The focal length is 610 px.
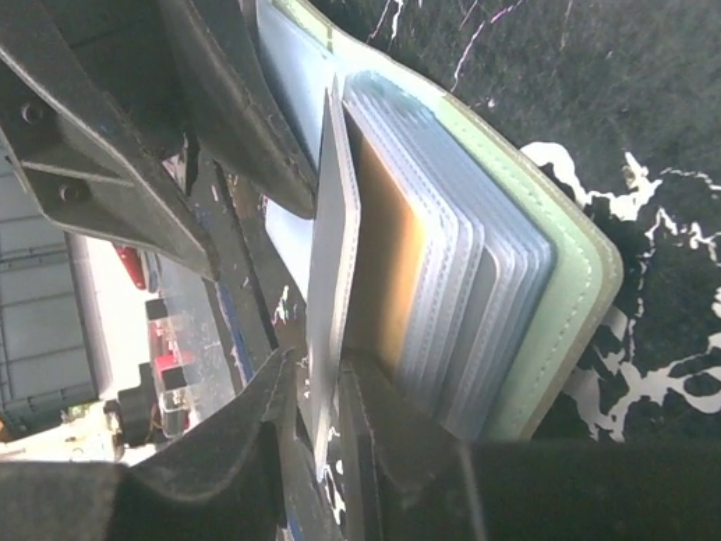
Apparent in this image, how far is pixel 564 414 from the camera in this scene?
0.383 feet

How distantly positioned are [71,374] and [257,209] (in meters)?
2.207

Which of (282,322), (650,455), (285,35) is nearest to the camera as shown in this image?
(650,455)

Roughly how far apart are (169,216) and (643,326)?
4.87 inches

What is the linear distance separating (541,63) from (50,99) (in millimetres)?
125

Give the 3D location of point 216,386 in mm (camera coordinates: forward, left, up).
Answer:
(538, 130, -105)

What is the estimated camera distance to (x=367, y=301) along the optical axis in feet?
0.434

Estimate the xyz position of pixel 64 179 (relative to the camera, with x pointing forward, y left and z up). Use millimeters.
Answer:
(200, 101, 31)

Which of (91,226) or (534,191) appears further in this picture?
(91,226)

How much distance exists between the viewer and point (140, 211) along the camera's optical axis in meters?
0.185

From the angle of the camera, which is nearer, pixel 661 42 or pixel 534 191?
pixel 661 42

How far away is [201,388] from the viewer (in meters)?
0.655

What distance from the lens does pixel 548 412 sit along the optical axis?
0.121 m

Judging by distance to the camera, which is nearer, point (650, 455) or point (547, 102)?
point (650, 455)

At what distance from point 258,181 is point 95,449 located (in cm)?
104.1

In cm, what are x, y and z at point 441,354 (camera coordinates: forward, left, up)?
(11.4, -1.5, -1.6)

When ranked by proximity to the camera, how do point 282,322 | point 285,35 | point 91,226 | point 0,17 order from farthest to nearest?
point 282,322 > point 91,226 > point 285,35 > point 0,17

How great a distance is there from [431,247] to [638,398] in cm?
4.1

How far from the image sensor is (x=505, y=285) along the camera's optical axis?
0.329 ft

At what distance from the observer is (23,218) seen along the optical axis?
2446mm

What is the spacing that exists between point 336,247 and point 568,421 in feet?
0.189

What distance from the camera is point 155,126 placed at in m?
0.212

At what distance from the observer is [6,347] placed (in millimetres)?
2185
